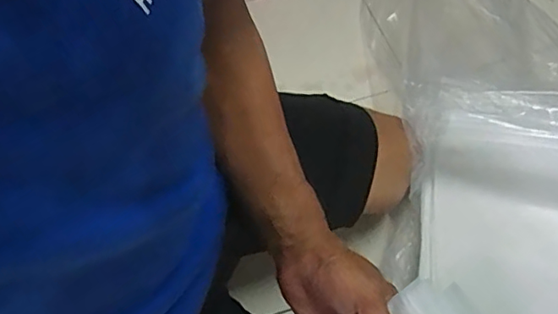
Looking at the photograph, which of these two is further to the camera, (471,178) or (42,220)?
(471,178)

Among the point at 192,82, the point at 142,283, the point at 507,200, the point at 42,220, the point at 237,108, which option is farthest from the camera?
the point at 507,200

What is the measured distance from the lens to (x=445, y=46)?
37.97 inches

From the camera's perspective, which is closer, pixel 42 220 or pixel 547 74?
pixel 42 220

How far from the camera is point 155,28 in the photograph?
0.790 feet

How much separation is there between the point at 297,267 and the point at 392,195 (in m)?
0.336

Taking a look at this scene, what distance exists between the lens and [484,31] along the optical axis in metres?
0.934

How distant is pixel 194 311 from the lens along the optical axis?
16.67 inches

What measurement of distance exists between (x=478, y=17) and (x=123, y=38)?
857 millimetres

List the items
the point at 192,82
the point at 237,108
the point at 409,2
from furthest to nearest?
the point at 409,2 → the point at 237,108 → the point at 192,82

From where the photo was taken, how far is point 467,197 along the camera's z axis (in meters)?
0.723

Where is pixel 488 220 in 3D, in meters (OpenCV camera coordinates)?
(0.276, 0.083, 0.713)

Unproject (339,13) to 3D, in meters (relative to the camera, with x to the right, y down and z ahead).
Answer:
(0.114, -0.269, 1.020)

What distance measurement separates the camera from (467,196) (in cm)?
72.4

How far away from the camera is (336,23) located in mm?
1007

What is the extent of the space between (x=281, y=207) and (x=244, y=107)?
86 millimetres

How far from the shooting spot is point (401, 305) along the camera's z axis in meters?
0.422

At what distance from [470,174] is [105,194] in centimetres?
57.3

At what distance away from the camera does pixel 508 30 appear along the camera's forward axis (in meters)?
0.904

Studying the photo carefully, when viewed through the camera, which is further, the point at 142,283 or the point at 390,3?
the point at 390,3

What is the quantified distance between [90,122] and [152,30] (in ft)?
0.155

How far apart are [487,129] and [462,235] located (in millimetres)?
143

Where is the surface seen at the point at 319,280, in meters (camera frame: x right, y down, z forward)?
(0.032, 0.095, 0.428)
